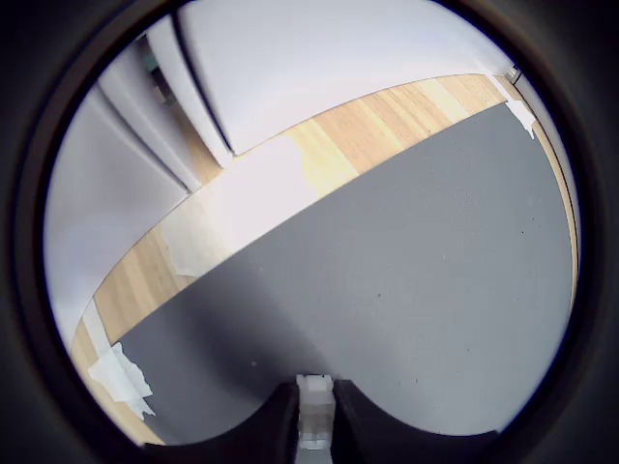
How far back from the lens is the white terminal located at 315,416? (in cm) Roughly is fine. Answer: Approximately 6 centimeters.
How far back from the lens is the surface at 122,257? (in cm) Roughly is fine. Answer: Approximately 9 centimeters.
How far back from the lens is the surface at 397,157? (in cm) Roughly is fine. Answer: Approximately 10 centimeters.
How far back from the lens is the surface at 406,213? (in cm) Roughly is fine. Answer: Approximately 10 centimeters.
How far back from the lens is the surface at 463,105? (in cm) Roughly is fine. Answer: Approximately 11 centimeters.
